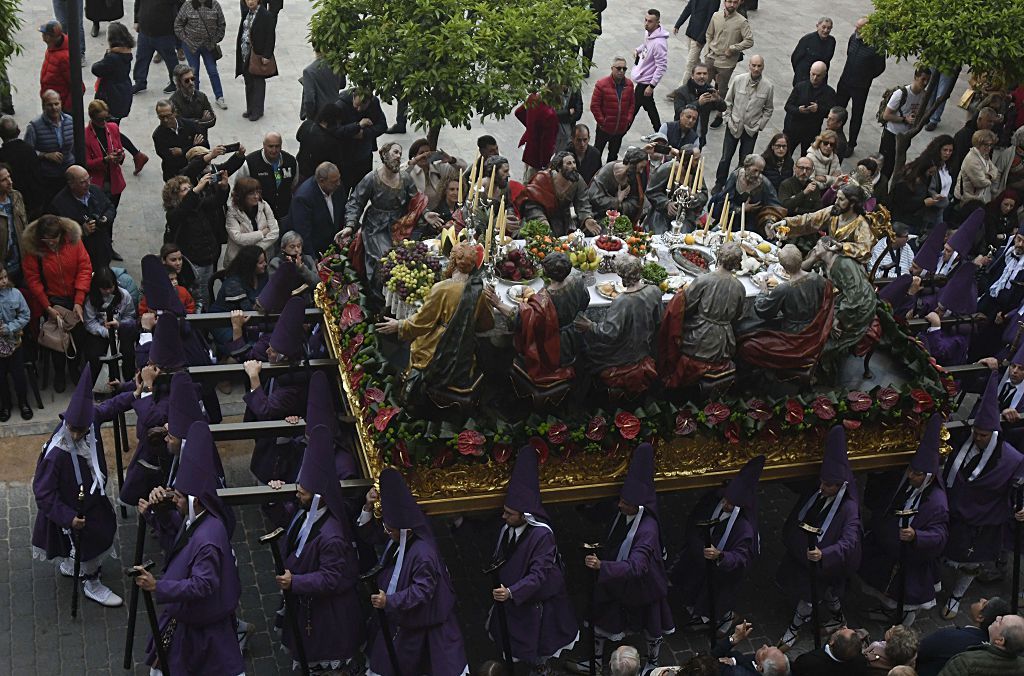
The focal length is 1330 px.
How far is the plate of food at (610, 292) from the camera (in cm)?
1167.2
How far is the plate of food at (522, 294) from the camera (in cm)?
1149.2
